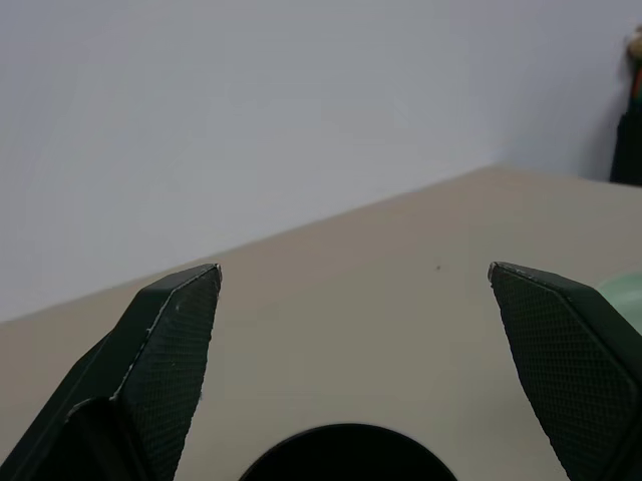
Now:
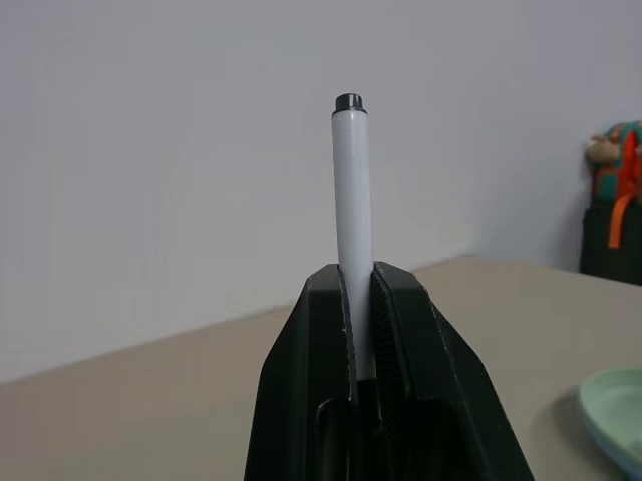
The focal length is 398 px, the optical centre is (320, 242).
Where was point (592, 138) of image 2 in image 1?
[636, 30]
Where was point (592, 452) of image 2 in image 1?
hidden
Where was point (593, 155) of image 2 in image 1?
[635, 50]
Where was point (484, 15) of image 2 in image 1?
out of view
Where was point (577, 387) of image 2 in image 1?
hidden
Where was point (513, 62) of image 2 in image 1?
out of view
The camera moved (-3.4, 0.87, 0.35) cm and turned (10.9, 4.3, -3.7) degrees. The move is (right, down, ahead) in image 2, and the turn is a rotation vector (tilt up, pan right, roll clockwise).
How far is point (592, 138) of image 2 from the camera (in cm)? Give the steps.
In image 1: (636, 30)
Lens distortion: small
With the camera's turn undone = (636, 30) rotated by (-10.9, -4.3, 3.7) degrees = (579, 144)
Disparity in x = 579 - 592 = -13 px
Pixels from centre = 579 - 320 = 259 px
Depth = (focal length * move right - pixels from centre * move ahead) / disparity = (398 * (-3.4) - 259 * 0.35) / (-13) = (-1353.2 - 90.65) / (-13) = -1443.85 / (-13) = 111.1 cm
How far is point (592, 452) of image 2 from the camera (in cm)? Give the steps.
In image 1: hidden, so can't triangulate
Depth ≈ 30.9 cm
